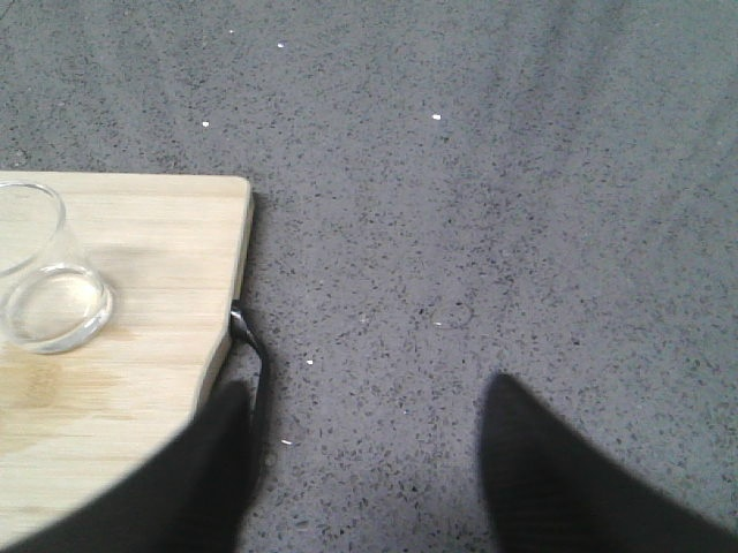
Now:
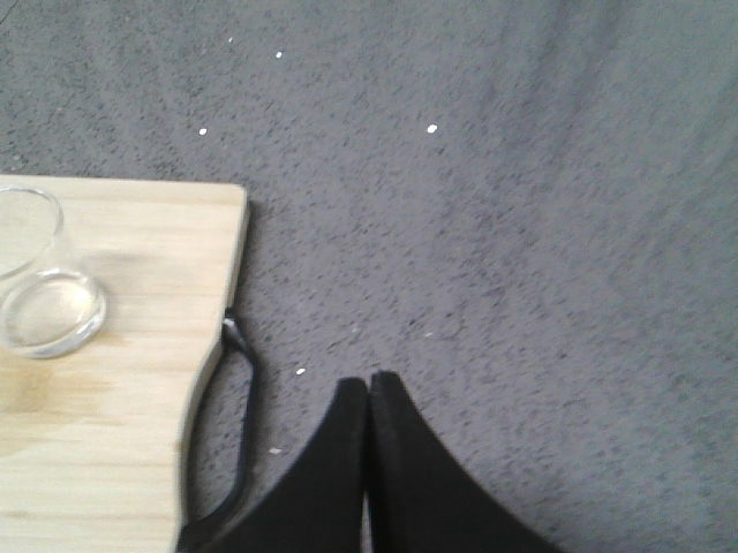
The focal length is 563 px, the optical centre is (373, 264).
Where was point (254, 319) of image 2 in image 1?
[261, 311]
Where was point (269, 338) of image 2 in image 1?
[277, 329]
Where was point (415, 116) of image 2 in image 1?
[419, 105]
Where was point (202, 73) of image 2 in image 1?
[203, 65]
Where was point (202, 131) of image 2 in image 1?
[204, 124]
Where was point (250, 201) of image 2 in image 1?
[254, 192]
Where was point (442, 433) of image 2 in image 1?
[455, 423]
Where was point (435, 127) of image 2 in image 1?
[439, 115]
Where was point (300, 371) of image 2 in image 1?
[309, 362]
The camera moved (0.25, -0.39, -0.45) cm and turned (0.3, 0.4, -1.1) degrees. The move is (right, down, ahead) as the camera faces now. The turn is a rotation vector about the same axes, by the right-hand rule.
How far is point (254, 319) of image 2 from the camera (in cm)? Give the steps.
Same point in image 1: (261, 311)
Lens distortion: small
Without the rotation = (261, 311) rotated by (-0.3, -0.4, 1.1) degrees = (256, 312)
Parallax in y = 312 - 319 = -7 px, too small to triangulate
Depth by eye ≈ 28.6 cm
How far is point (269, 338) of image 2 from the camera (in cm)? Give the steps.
Same point in image 1: (277, 329)
Lens distortion: small
Without the rotation = (277, 329) rotated by (-0.3, -0.4, 1.1) degrees = (272, 330)
Parallax in y = 330 - 338 = -8 px, too small to triangulate
Depth by eye ≈ 28.0 cm
